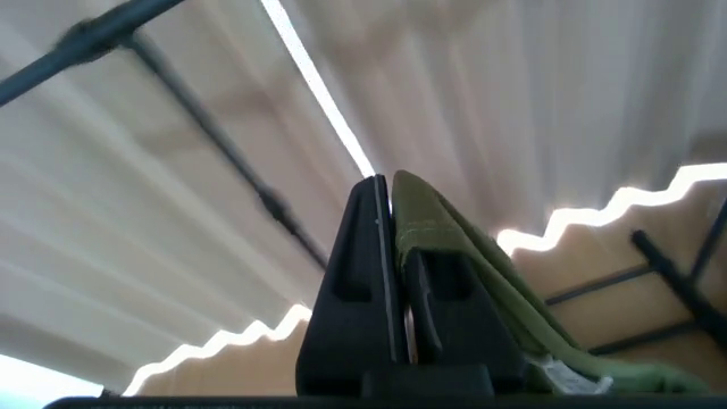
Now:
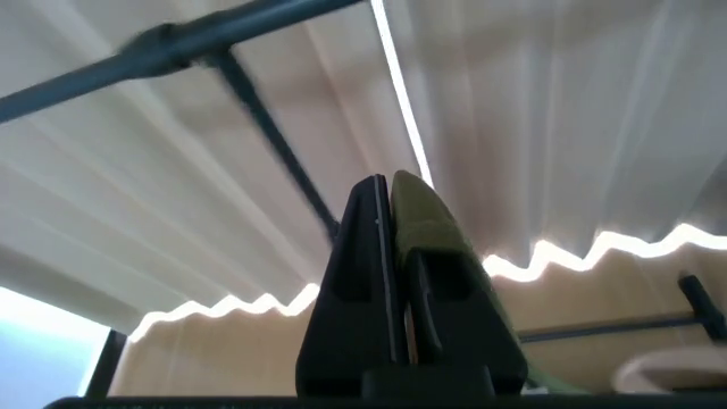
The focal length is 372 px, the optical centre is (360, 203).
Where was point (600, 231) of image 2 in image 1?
[546, 202]
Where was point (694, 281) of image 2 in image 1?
[642, 235]
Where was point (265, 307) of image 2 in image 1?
[255, 336]
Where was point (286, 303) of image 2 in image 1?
[274, 327]
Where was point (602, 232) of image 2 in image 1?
[550, 204]
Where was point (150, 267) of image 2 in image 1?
[135, 308]
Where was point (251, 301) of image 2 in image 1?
[241, 331]
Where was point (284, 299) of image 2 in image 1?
[272, 323]
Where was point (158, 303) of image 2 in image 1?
[149, 353]
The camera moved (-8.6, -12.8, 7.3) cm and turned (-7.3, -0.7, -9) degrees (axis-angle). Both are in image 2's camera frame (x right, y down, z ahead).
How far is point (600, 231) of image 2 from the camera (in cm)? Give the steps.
Match in image 1: (546, 202)
Lens distortion: small
With the camera's turn undone = (546, 202) rotated by (7.3, 0.7, 9) degrees = (554, 184)
Shift in y = 184 − 231 = -47 px
Pixels from centre = 184 − 203 = -19 px
Depth = (focal length × move down − pixels from centre × move ahead) / shift = (372 × (-12.8) − (-19) × 7.3) / (-47) = (-4761.6 − (-138.7)) / (-47) = -4622.9 / (-47) = 98.4 cm
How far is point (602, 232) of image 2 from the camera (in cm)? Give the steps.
Match in image 1: (550, 204)
Lens distortion: small
With the camera's turn undone = (550, 204) rotated by (7.3, 0.7, 9) degrees = (557, 187)
Shift in x = 557 − 602 = -45 px
Pixels from centre = 557 − 360 = 197 px
Depth = (focal length × move right − pixels from centre × move ahead) / shift = (372 × (-8.6) − 197 × 7.3) / (-45) = (-3199.2 − 1438.1) / (-45) = -4637.3 / (-45) = 103.1 cm
